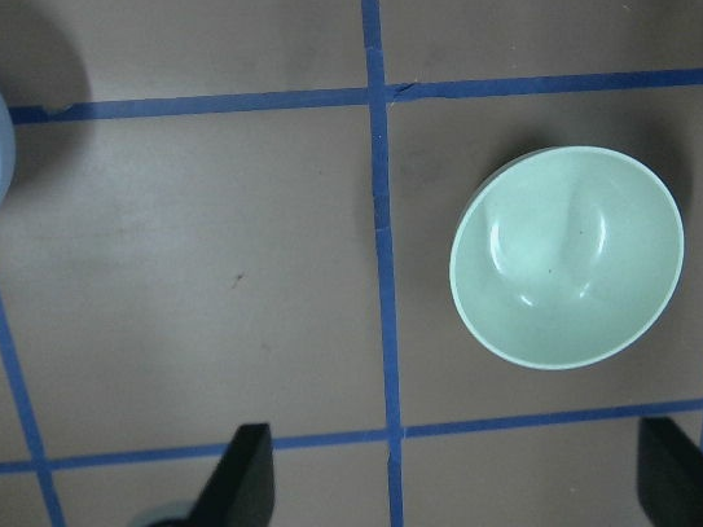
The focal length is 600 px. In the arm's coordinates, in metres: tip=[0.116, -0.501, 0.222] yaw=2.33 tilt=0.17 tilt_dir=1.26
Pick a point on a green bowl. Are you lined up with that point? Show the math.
Green bowl: pixel (566, 255)
Spot straight below the gripper: (396, 217)
Error right in the image ~ 0.110 m
Error up in the image ~ -0.030 m
Image right, in the arm's axes = (cos(yaw), sin(yaw)) = (cos(2.33), sin(2.33)) = (-0.688, 0.725)
Image up, in the arm's axes = (-sin(yaw), cos(yaw)) = (-0.725, -0.688)
Move = error right * image right + error up * image up = 0.110 * (-0.688, 0.725) + (-0.030) * (-0.725, -0.688) = (-0.054, 0.100) m
Goal = tip + move = (0.116, -0.501) + (-0.054, 0.100) = (0.062, -0.401) m
Length of the move = sqrt((-0.054)**2 + 0.100**2) = 0.114 m
Lined up (within 0.02 m)? 0.114 >= 0.02, so no
